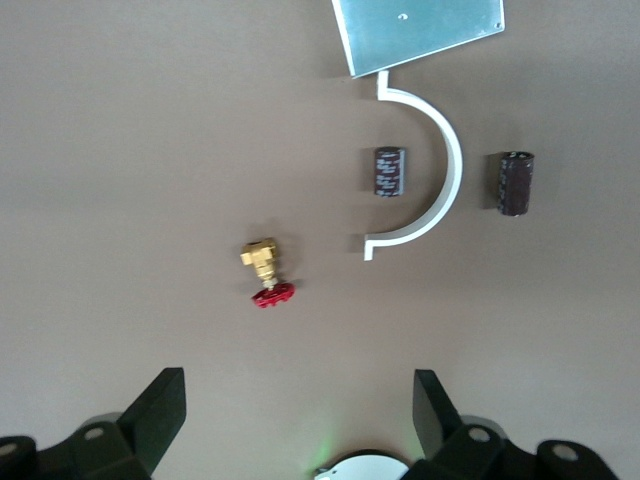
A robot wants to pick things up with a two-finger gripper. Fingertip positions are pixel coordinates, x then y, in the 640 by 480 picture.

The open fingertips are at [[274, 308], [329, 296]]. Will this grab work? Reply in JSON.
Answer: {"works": false, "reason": "misses"}

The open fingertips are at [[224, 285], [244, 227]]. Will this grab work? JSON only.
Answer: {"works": false, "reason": "slips"}

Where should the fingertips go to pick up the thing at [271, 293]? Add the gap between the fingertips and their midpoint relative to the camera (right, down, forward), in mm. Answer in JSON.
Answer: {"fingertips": [[250, 271], [284, 267]], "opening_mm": 42, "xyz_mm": [-66, 30, 459]}

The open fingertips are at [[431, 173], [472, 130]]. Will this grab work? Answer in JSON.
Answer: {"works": true}

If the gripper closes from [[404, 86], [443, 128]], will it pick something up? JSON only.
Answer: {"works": false, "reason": "too_narrow"}

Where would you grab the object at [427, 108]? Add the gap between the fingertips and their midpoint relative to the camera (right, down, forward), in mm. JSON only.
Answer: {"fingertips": [[437, 175], [466, 175]], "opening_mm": 30, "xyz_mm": [137, -73, 410]}

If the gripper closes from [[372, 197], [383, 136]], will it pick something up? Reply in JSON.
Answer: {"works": true}

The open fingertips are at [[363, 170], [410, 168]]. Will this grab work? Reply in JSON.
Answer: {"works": true}

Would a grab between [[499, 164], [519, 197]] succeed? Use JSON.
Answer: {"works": false, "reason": "too_narrow"}

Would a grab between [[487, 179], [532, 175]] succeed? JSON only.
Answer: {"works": true}

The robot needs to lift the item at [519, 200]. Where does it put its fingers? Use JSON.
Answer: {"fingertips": [[476, 186], [543, 177]]}

